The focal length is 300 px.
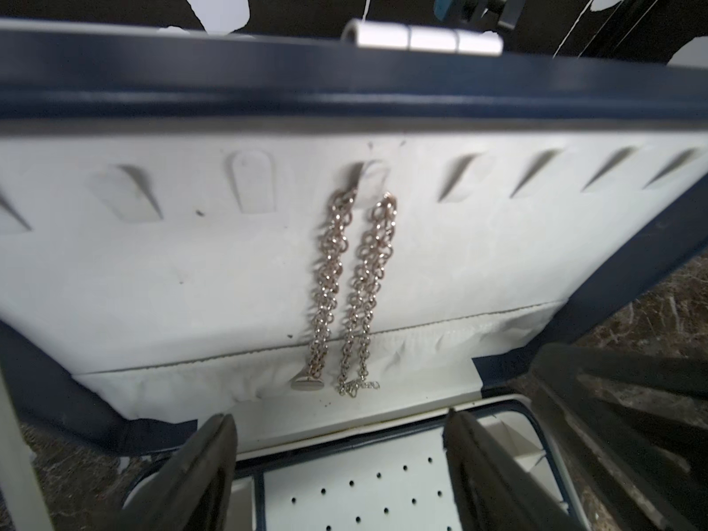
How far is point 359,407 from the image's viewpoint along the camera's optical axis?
17.1 cm

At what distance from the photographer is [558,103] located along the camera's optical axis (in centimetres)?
7.1

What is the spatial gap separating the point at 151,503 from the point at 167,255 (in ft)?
0.173

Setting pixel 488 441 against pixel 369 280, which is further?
pixel 369 280

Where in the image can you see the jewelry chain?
(355, 285)

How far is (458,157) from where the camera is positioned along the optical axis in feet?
0.252

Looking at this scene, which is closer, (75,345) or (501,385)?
(75,345)

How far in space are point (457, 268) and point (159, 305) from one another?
105 mm

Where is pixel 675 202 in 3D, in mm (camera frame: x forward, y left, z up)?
(117, -120, 22)

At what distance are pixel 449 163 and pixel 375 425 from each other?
141 millimetres

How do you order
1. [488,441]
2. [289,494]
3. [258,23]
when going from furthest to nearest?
[258,23] > [289,494] > [488,441]

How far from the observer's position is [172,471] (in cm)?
6.9

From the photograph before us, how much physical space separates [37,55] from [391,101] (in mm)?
63

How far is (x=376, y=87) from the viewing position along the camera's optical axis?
0.199 ft

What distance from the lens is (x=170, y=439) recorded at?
6.00 inches

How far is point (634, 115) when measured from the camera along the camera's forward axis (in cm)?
7.8

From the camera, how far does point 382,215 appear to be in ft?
0.281

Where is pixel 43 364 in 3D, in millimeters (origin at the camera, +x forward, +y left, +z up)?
(97, 106, -32)
